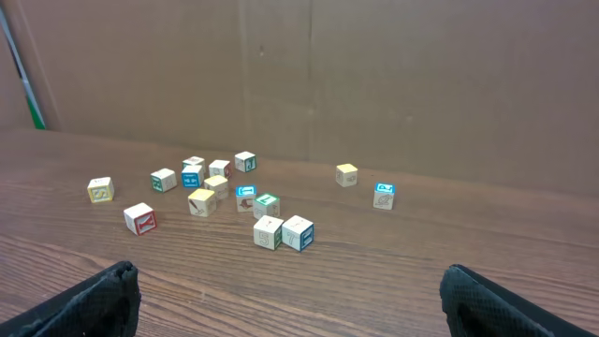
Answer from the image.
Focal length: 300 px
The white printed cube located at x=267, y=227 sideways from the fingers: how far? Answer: 40 millimeters to the left.
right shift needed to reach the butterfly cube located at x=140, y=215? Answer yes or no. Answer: No.
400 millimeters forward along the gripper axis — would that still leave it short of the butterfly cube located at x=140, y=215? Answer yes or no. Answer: No.
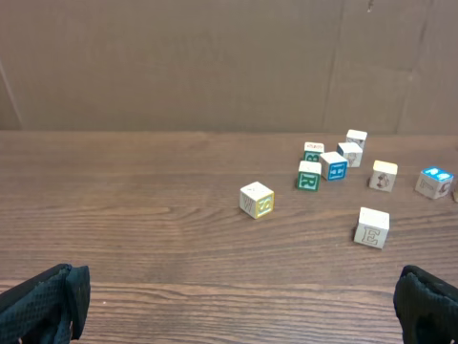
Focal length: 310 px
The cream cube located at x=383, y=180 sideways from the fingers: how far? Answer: 214 millimeters to the right.
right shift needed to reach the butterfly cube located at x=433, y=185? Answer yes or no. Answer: Yes.
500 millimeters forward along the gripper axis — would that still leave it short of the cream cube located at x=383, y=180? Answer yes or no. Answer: No.
